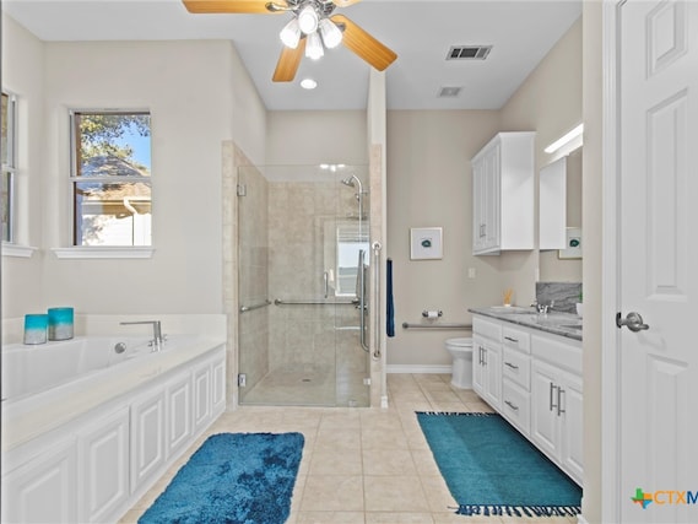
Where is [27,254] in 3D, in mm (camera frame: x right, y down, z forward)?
(-2265, -52, 3000)

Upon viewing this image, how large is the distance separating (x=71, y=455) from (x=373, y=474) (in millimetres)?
1386

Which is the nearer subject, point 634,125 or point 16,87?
point 634,125

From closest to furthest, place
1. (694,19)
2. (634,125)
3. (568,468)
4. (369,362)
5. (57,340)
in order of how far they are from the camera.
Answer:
(694,19), (634,125), (568,468), (57,340), (369,362)

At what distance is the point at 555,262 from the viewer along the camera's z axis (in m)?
3.34

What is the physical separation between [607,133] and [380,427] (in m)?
2.22

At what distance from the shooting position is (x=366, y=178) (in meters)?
3.52

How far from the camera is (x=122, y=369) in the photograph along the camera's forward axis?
6.79ft

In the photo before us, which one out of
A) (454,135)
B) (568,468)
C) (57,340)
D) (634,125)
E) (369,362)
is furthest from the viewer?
(454,135)

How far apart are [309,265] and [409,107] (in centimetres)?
211

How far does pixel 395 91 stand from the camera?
4131mm

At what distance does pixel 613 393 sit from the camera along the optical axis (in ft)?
4.94

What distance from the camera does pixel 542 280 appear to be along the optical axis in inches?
139

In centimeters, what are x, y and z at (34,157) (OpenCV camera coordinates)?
(-226, -75, 307)

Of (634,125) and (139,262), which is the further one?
(139,262)

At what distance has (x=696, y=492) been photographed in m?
1.17

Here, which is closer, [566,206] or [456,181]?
[566,206]

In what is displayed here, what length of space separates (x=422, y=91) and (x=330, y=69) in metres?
0.96

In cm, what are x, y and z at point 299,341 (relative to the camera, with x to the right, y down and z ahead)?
(-42, 67, 363)

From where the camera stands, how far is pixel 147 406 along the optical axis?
6.81 ft

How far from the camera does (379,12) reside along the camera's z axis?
115 inches

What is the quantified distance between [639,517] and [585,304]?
2.39 feet

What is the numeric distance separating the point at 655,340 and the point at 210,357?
254cm
